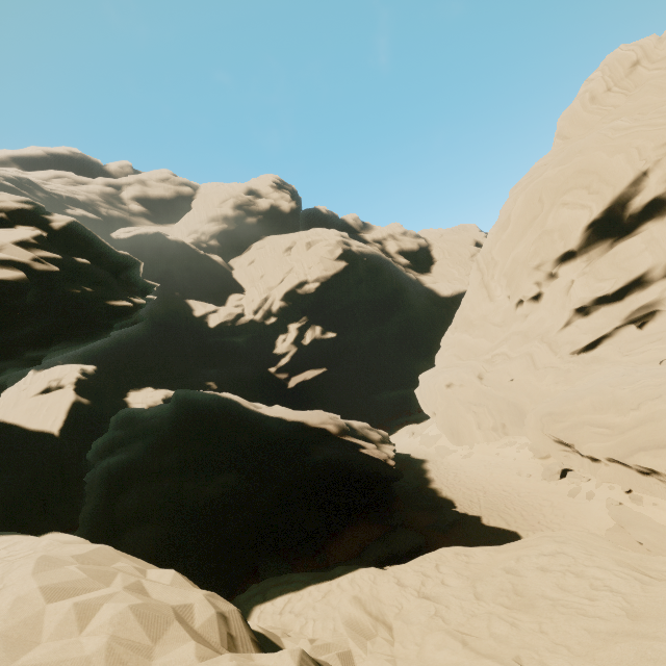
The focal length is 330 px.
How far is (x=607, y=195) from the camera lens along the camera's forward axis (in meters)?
22.2

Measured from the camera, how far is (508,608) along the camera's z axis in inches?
208

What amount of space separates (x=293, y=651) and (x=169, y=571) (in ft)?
9.15

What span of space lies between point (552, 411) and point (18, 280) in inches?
1010

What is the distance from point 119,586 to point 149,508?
14922mm

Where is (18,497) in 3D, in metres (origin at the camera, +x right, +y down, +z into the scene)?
(-24.47, 12.82, 25.89)

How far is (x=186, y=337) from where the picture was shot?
54094mm

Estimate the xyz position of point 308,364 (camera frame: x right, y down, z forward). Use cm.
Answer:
(-415, 539, 5653)

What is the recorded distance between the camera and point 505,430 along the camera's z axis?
2653 cm

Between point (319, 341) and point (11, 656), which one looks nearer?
point (11, 656)

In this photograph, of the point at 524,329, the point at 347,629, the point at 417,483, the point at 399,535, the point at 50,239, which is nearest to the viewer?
the point at 347,629

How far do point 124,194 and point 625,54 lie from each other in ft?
287

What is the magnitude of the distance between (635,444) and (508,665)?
15.9 metres

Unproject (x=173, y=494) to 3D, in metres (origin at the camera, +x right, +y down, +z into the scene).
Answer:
(-8.03, 8.14, 16.75)

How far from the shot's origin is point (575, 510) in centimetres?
1641

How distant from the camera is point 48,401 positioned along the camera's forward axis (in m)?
33.7

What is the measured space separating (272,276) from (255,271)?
515cm

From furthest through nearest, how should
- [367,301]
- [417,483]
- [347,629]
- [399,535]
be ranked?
[367,301] → [417,483] → [399,535] → [347,629]

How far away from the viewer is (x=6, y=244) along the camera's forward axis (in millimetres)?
10742

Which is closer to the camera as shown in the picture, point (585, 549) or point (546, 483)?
point (585, 549)

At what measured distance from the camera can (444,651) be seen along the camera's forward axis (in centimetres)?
428

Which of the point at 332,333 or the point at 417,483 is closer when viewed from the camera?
the point at 417,483

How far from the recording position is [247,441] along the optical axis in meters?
19.4
